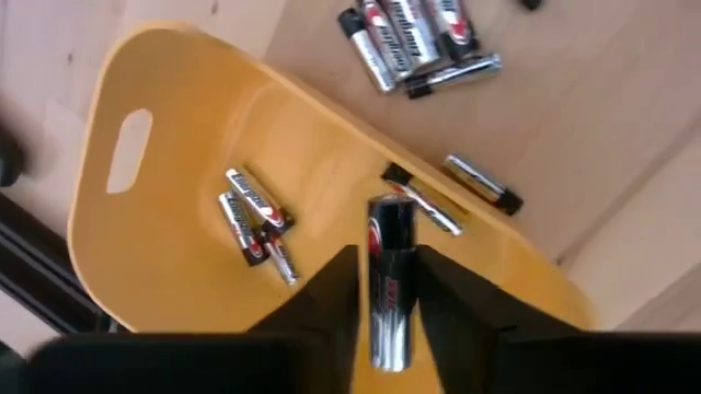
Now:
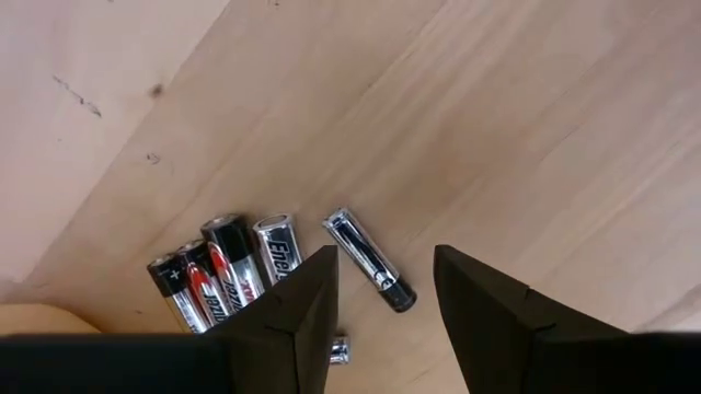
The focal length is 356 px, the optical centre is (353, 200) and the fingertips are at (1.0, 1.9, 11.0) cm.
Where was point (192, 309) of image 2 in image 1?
[368, 43]
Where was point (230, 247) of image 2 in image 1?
out of view
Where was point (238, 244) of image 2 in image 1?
out of view
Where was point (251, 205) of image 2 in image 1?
out of view
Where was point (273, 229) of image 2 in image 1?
out of view
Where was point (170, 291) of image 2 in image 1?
[351, 31]
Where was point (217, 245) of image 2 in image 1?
out of view
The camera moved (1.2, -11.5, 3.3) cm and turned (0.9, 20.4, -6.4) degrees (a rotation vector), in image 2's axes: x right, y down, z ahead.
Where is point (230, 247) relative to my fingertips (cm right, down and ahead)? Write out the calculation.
Same point in image 1: out of view, so can't triangulate
Depth ≈ 11.2 cm
Right of the camera = (x − centre x) × depth ÷ focal length = (230 − 353) × 11.2 ÷ 356 = -3.9 cm
Down from the camera = (y − centre y) × depth ÷ focal length = (247 − 200) × 11.2 ÷ 356 = 1.5 cm
Offset = (right, down, depth) − fingertips = (-3.9, 1.5, 11.2) − (1.0, 1.9, 11.0) = (-4.9, -0.4, 0.2) cm
Between the fingers? maybe
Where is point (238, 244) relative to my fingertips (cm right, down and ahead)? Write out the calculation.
Same point in image 1: out of view, so can't triangulate
Depth ≈ 11.3 cm
Right of the camera = (x − centre x) × depth ÷ focal length = (238 − 353) × 11.3 ÷ 356 = -3.7 cm
Down from the camera = (y − centre y) × depth ÷ focal length = (244 − 200) × 11.3 ÷ 356 = 1.4 cm
Offset = (right, down, depth) − fingertips = (-3.7, 1.4, 11.3) − (1.0, 1.9, 11.0) = (-4.7, -0.5, 0.3) cm
Between the fingers? maybe
